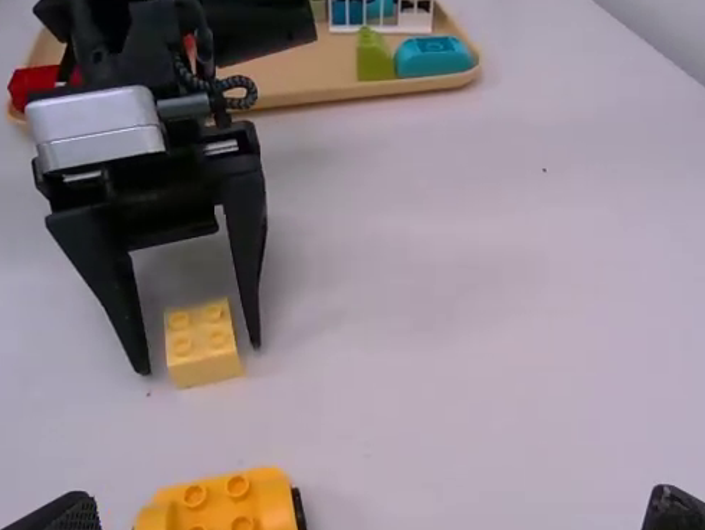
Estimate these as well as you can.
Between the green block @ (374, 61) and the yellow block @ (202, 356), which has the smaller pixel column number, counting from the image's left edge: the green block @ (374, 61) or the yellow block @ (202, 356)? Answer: The yellow block.
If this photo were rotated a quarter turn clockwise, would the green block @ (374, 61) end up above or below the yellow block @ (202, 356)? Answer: Below.
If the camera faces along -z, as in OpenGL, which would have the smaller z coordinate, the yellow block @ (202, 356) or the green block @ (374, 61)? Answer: The green block.
